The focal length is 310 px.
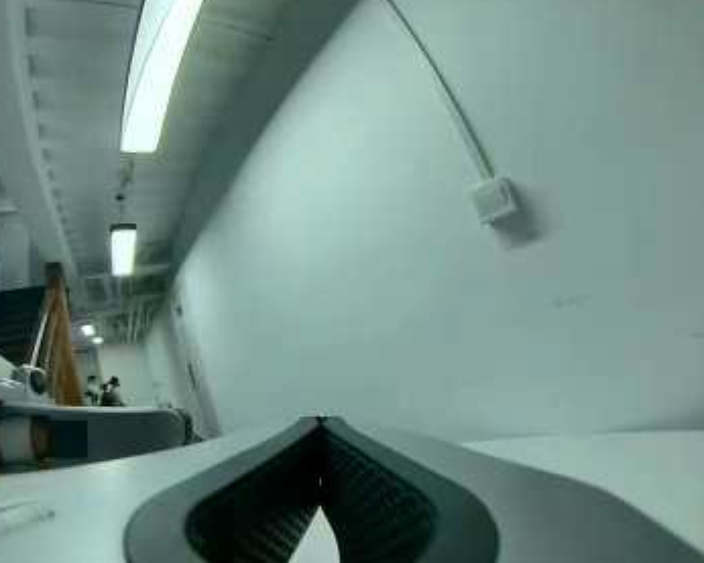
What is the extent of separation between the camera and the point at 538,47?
521 millimetres

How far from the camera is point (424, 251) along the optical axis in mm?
843

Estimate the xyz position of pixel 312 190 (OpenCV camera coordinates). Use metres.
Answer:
(-0.152, -0.356, 1.154)

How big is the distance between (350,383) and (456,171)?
83.9 cm

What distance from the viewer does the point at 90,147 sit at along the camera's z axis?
1.399 m

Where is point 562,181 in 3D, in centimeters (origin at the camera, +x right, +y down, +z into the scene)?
(44.1, -20.4, 56.3)

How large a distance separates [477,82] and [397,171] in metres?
0.320

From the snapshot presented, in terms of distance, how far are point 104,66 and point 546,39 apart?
170.6 cm

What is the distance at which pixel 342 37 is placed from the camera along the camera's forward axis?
0.896m

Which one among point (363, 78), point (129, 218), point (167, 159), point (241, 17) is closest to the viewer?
point (363, 78)

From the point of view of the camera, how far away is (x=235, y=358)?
2087 mm

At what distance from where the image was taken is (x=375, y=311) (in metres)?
1.016

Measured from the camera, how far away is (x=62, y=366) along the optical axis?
1.978 metres

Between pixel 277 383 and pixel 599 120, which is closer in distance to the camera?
pixel 599 120

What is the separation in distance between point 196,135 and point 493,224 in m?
1.870

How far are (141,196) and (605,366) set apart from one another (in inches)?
112.27

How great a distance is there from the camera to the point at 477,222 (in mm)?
720

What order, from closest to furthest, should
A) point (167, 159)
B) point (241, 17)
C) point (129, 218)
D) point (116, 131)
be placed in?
point (241, 17)
point (116, 131)
point (167, 159)
point (129, 218)

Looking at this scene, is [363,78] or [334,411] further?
[334,411]

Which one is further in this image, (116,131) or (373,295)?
(116,131)

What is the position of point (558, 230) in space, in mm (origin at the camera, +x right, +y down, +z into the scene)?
(440, -105, 589)

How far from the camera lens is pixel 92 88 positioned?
105.8 cm

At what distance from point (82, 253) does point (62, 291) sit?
2.008 feet
